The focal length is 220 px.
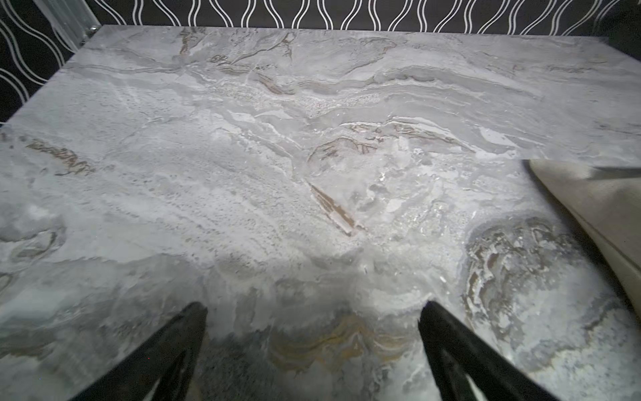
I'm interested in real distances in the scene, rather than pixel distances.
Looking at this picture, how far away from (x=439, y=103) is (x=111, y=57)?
0.40m

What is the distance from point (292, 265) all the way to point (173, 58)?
289 mm

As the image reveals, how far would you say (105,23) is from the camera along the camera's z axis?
0.32 m

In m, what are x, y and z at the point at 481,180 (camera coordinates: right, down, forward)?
(0.144, -0.008, 0.194)

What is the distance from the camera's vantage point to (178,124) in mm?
215

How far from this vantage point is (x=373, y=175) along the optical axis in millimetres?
192

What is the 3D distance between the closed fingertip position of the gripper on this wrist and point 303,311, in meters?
0.04

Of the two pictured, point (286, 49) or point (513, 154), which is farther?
point (286, 49)

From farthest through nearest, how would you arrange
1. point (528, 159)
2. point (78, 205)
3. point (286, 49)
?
1. point (286, 49)
2. point (528, 159)
3. point (78, 205)

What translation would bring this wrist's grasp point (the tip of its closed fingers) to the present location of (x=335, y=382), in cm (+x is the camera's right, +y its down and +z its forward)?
(1.0, 4.3, 2.1)

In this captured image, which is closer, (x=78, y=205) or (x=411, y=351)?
(x=411, y=351)

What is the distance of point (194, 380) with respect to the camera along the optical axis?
0.11 metres

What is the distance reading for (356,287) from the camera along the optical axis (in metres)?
0.14

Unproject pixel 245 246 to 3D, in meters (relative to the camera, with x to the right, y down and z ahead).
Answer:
(-0.048, 0.036, 0.153)

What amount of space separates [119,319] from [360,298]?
13.9 cm

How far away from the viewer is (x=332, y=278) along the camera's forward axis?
14.4 cm

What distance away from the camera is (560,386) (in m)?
0.12

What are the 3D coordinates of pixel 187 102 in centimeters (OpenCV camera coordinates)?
(-13.4, -8.5, 23.4)

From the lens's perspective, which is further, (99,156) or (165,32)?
(165,32)

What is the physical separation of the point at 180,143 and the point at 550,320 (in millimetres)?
296

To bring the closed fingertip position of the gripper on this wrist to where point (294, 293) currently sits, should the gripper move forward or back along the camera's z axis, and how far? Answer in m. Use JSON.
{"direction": "forward", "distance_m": 0.043}

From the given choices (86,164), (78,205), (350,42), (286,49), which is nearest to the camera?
(78,205)

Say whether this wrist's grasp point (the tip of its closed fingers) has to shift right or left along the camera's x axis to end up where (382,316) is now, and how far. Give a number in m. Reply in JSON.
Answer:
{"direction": "right", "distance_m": 0.040}

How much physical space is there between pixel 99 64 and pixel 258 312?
0.33 meters

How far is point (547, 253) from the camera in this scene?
160 millimetres

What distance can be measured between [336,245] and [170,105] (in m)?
0.21

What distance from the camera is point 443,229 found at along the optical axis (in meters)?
0.17
